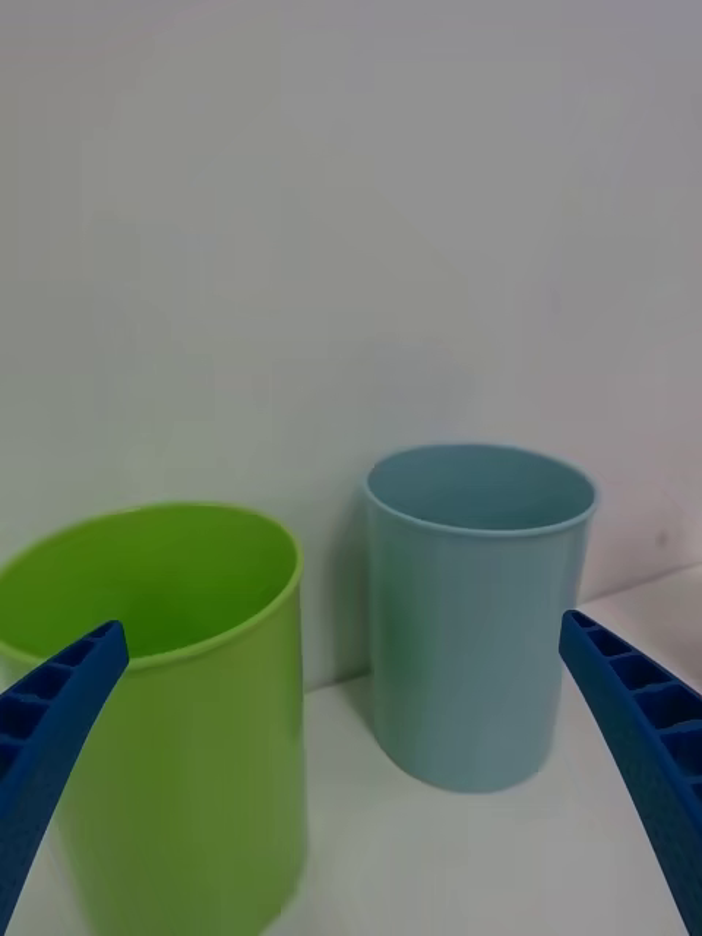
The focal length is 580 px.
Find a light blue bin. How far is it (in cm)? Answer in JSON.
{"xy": [477, 644], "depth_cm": 37.6}
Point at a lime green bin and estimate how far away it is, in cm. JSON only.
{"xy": [176, 731], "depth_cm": 26.0}
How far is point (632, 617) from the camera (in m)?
0.616
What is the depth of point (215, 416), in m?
0.411
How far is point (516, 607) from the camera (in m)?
0.364
